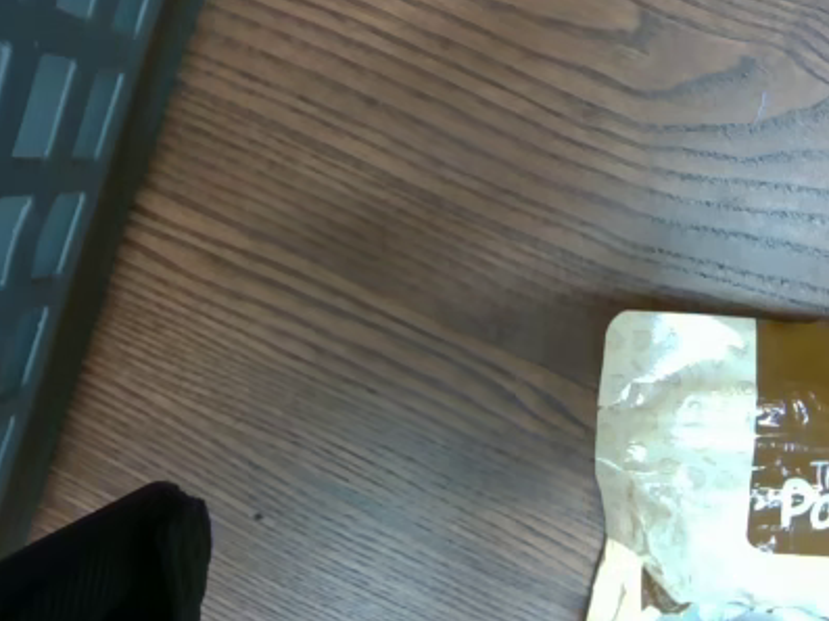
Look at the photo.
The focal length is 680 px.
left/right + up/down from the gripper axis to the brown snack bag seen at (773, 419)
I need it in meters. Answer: Go 0.073 m right and 0.046 m down.
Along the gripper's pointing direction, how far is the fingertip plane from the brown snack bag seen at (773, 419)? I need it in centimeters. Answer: Roughly 8.4 cm ahead of the tips.
